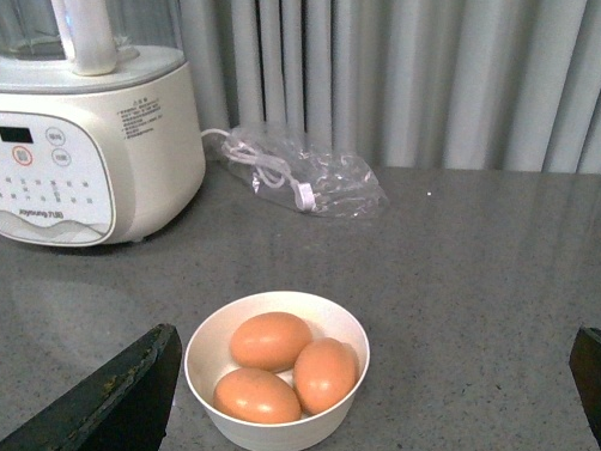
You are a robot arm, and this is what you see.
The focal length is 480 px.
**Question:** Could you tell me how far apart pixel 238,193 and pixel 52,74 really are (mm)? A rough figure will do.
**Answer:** 259 mm

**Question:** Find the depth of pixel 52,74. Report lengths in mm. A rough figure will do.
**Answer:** 439 mm

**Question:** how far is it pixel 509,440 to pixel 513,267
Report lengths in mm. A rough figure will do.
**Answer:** 215 mm

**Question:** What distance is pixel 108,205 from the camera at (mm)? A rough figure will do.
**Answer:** 452 mm

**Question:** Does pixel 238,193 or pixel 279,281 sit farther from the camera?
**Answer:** pixel 238,193

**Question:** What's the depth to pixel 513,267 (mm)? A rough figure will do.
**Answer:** 470 mm

